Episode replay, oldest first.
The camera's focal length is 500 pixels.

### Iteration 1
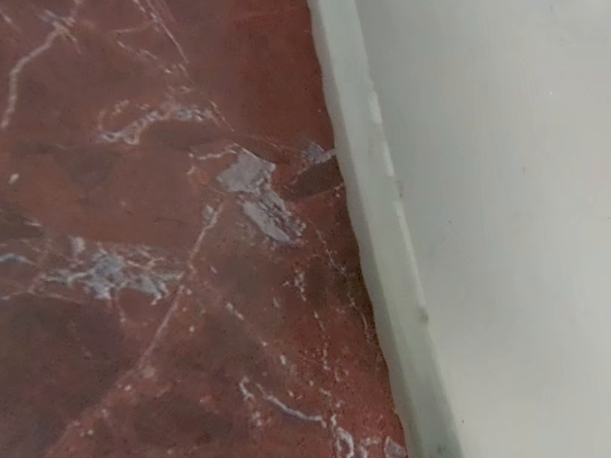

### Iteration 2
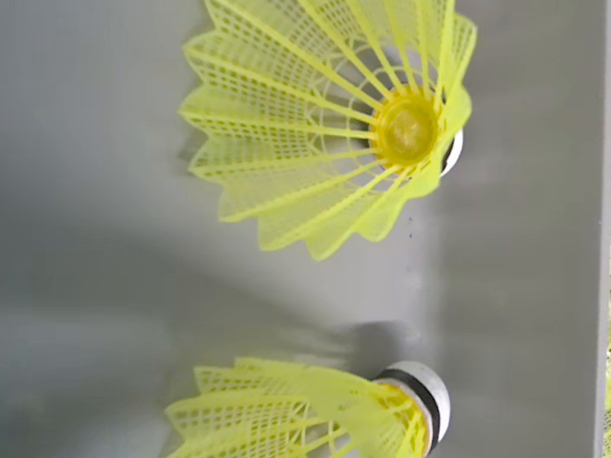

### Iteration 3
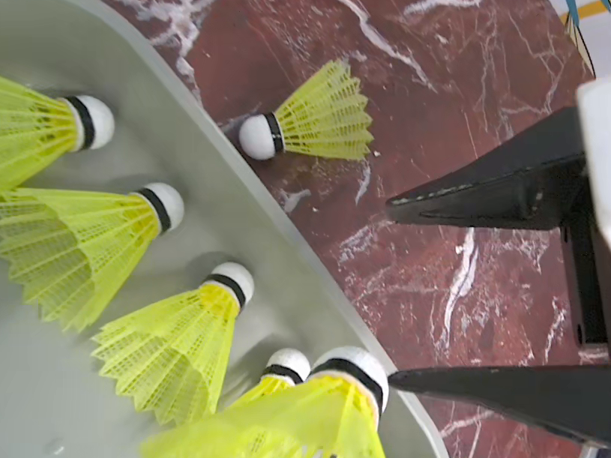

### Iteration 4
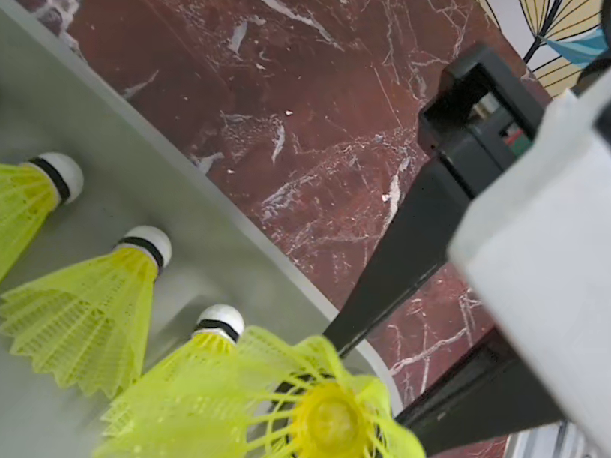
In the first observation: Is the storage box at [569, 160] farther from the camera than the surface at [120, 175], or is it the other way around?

storage box at [569, 160]

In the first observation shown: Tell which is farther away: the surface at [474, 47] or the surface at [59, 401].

surface at [474, 47]

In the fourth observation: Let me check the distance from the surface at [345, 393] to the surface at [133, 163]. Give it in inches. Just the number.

7.6

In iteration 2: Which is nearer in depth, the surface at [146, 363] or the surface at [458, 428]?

surface at [146, 363]

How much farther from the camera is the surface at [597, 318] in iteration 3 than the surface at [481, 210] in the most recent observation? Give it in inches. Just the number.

4.9

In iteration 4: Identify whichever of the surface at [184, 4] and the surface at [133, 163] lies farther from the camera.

surface at [184, 4]

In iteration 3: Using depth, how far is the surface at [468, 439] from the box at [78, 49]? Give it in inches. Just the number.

13.2

